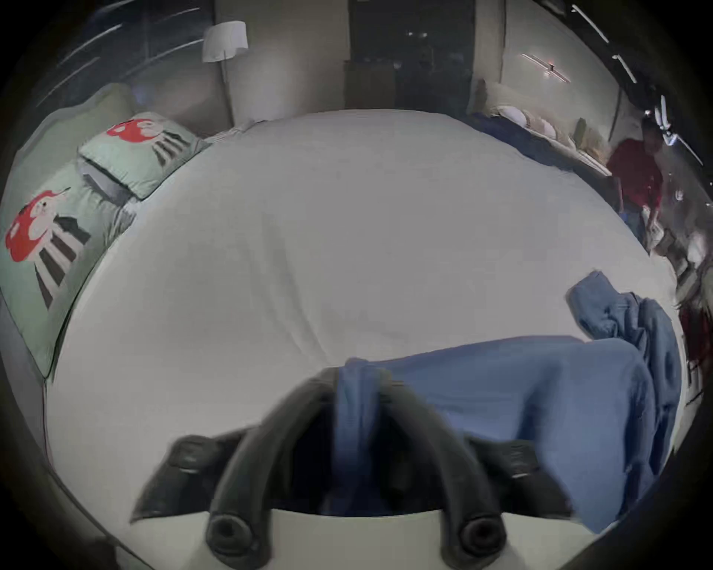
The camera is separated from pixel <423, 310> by 0.135 m.
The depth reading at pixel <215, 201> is 0.254 m.
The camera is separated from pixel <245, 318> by 0.136 m.
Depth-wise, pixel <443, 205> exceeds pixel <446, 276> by 0.060 m.
